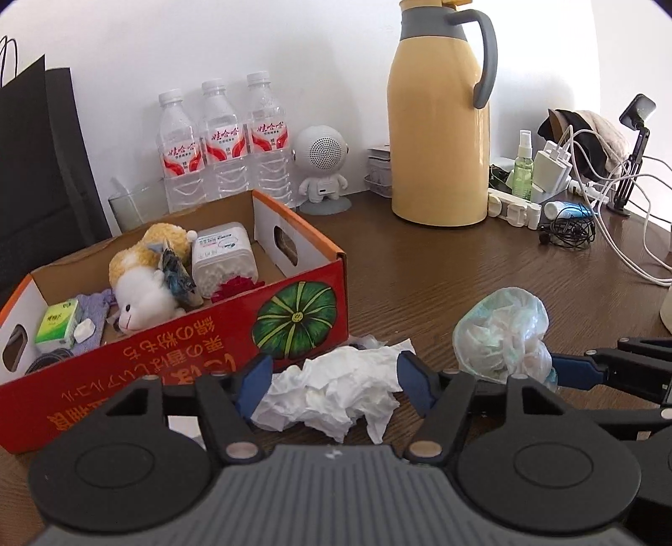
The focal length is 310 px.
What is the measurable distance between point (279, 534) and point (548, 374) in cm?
15.6

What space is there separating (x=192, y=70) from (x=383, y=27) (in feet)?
1.087

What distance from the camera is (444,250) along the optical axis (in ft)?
1.085

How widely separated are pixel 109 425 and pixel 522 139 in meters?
0.506

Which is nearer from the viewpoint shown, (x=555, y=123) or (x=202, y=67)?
(x=202, y=67)

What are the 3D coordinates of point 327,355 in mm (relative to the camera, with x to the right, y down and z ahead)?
(-4, 42, 175)

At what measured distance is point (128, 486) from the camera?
4.0 centimetres

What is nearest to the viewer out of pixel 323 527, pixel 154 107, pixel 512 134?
pixel 323 527

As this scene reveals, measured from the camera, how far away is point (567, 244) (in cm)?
31.8

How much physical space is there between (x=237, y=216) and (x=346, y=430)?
0.289 meters

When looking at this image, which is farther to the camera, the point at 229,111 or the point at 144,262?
the point at 229,111

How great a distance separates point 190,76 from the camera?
340 mm

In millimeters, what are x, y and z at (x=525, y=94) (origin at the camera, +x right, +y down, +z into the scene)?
(501, -490, 602)

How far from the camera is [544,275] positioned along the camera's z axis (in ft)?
0.888

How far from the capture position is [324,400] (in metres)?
0.150

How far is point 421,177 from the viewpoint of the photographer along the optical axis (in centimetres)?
36.0

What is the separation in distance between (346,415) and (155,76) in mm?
470

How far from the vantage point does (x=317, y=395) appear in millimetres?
151

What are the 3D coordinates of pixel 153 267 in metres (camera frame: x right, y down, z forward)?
(-0.174, -0.013, 0.265)

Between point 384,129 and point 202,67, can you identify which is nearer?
point 202,67

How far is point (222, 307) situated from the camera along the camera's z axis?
16.1cm

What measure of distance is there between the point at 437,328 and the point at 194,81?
439 millimetres

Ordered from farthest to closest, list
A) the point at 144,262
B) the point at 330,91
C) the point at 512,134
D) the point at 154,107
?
the point at 512,134 > the point at 330,91 > the point at 154,107 > the point at 144,262
